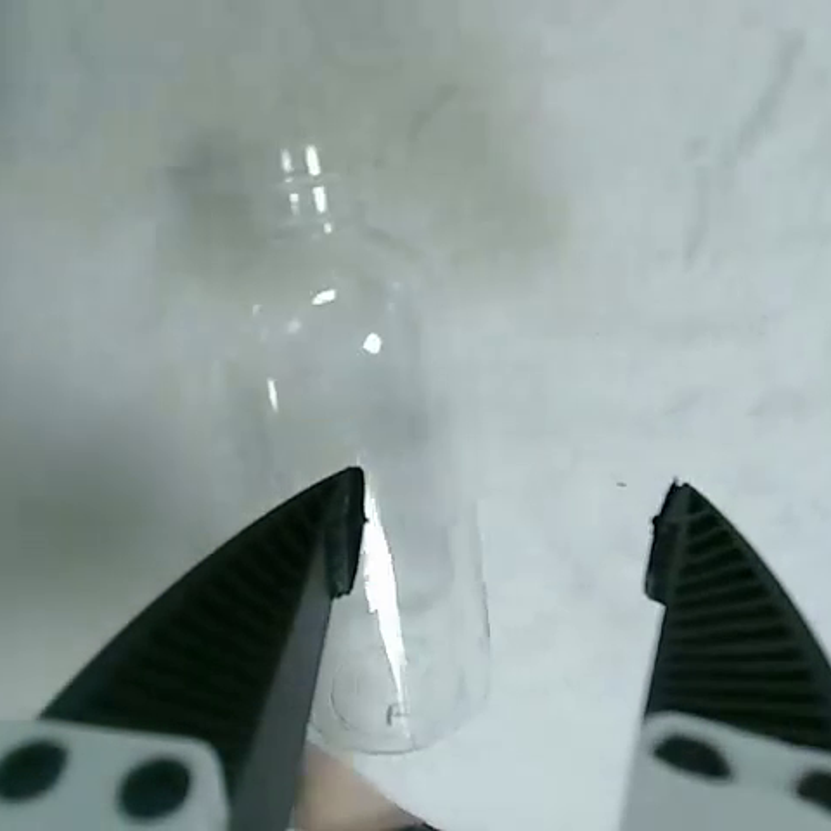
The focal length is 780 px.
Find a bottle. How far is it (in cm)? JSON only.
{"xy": [338, 390], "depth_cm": 17.0}
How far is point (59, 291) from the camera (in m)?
0.16
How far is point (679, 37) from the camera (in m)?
0.15
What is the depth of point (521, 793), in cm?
20.2
